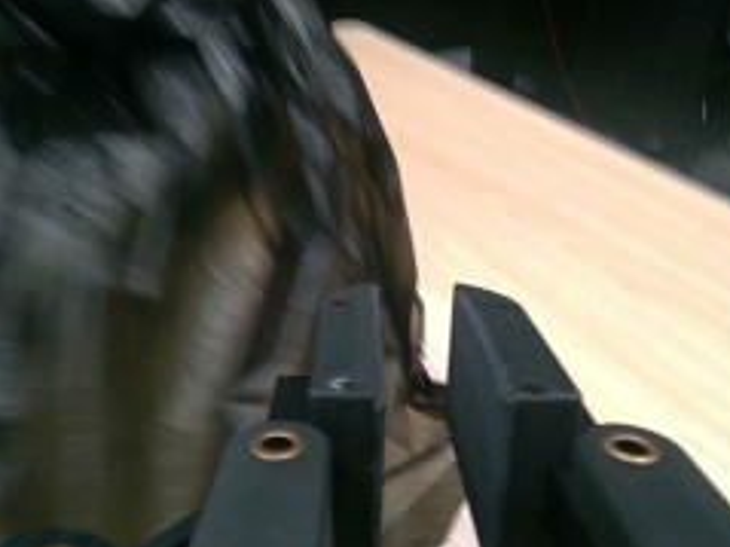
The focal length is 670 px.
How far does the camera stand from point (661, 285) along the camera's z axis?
373 millimetres

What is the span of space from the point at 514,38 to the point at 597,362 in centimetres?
145.0

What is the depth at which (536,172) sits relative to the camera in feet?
1.508

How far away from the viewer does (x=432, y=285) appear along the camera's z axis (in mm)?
377

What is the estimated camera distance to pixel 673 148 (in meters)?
1.655

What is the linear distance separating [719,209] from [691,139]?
136.7 centimetres

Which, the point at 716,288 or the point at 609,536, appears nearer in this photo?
the point at 609,536

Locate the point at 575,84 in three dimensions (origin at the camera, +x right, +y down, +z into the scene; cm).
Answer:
(51.9, -46.7, 166.3)

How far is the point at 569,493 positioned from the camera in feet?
0.224

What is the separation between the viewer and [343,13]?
4.678 feet

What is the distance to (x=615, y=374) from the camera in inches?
12.89

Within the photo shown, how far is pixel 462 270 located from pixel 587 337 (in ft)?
0.262

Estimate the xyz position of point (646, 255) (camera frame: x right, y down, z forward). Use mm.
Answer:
(164, -11, 392)

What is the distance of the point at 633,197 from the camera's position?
0.437 m

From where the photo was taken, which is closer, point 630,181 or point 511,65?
point 630,181

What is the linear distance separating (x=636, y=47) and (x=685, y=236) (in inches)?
51.76

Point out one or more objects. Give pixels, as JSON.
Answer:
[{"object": "bag", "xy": [4, 230]}]

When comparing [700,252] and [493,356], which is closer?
[493,356]
